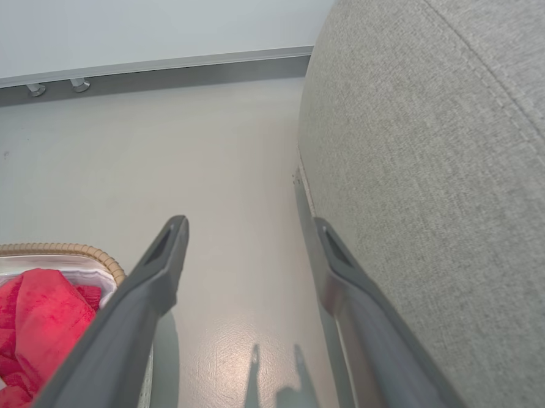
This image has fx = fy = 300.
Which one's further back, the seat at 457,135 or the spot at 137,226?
the spot at 137,226
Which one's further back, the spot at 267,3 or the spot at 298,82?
the spot at 298,82
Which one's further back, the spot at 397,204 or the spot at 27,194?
the spot at 27,194
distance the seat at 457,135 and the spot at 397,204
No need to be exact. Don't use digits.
forty-five millimetres
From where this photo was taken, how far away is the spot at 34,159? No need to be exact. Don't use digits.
five hundred nine millimetres
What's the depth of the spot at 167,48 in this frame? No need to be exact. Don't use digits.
five hundred twenty-seven millimetres
